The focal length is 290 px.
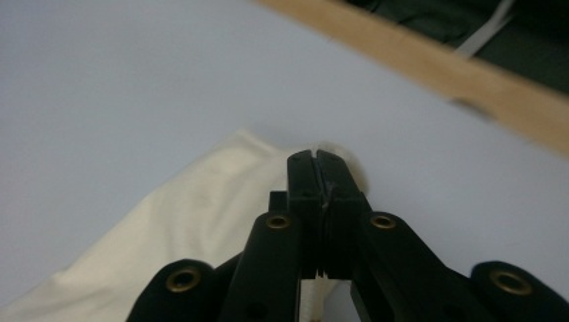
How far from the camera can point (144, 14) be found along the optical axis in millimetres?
349

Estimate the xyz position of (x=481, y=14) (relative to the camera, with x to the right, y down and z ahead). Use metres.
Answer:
(0.967, -0.720, 1.420)

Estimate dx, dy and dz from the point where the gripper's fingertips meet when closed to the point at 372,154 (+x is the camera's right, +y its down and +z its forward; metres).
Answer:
(0.059, -0.011, 0.113)

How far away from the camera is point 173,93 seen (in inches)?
10.58

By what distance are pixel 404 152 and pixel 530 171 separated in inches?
3.59

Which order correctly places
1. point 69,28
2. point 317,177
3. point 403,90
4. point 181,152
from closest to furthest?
point 317,177
point 181,152
point 403,90
point 69,28

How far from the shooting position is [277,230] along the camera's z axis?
0.071 meters

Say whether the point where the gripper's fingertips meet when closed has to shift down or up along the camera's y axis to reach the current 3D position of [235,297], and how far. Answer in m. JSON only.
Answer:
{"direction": "down", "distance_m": 0.018}

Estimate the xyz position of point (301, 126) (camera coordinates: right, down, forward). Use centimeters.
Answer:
(1.4, -2.8, 24.2)

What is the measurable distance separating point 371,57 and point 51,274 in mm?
339

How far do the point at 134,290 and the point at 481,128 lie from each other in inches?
11.05

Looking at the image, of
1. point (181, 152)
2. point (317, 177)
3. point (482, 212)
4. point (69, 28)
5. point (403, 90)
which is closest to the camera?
point (317, 177)

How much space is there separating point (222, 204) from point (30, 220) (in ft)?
0.435

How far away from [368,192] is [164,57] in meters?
0.244

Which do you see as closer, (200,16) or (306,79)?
(306,79)

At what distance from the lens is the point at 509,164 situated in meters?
0.219

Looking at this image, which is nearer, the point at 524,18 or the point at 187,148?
the point at 187,148

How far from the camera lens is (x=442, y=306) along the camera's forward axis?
0.048 m

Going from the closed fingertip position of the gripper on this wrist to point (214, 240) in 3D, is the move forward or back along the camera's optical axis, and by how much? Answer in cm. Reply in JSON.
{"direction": "forward", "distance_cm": 7.7}

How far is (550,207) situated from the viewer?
0.198m

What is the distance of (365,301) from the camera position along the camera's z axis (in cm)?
7.0

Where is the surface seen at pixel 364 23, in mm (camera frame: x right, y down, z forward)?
(100, -171, 363)

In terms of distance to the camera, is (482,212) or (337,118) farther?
(337,118)

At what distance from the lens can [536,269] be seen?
17.6 centimetres

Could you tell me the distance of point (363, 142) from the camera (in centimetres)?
23.2

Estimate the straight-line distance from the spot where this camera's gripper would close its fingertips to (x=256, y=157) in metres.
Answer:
0.117

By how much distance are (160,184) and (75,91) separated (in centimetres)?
14.8
